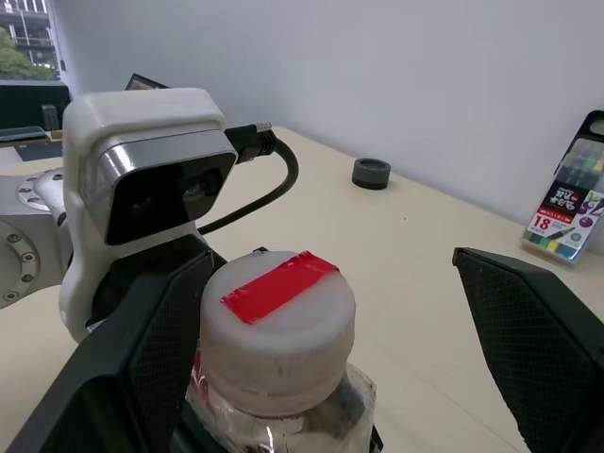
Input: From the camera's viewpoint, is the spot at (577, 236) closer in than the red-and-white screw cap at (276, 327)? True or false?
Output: false
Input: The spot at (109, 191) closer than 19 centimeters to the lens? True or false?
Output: true
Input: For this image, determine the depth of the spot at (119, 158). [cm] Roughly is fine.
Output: roughly 10 centimeters
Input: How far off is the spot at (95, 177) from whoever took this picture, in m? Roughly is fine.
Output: roughly 0.11 meters
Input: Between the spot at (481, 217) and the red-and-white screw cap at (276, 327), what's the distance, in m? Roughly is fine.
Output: roughly 0.59 meters
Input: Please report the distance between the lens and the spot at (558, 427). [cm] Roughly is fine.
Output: roughly 6 centimeters
